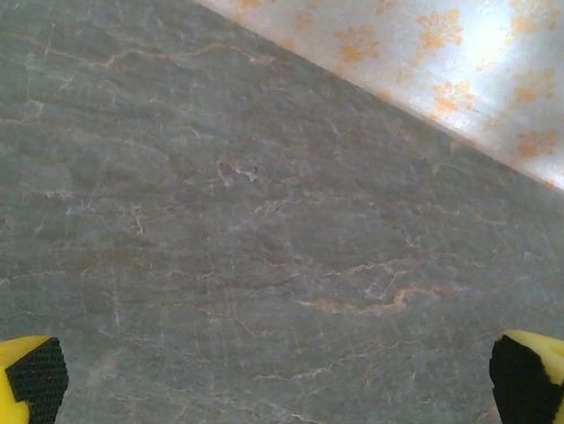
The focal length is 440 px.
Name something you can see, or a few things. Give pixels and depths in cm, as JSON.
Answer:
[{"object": "wallpaper", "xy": [486, 35], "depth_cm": 50.0}]

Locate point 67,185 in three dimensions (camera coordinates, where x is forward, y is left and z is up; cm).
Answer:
(30.0, 14.9, 1.8)

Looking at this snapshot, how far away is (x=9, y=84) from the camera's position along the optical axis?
0.32 meters

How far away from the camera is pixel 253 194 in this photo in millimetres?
373

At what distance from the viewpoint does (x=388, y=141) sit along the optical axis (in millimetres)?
508

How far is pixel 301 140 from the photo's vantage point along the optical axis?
1.441 ft

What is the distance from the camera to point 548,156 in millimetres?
613

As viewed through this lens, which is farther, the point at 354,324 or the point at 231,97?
the point at 231,97

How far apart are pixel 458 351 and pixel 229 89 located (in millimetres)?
318

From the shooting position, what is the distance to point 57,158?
307 millimetres

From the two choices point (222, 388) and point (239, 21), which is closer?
point (222, 388)

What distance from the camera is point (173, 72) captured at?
16.13 inches

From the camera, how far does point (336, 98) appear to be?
0.51m

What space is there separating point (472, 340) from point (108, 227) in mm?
319

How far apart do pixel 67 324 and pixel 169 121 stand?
0.19m

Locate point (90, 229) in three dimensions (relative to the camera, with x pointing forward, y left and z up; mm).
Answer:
(291, 128, -12)

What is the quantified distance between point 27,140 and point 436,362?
35.6 centimetres

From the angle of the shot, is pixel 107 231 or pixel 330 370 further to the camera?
pixel 330 370
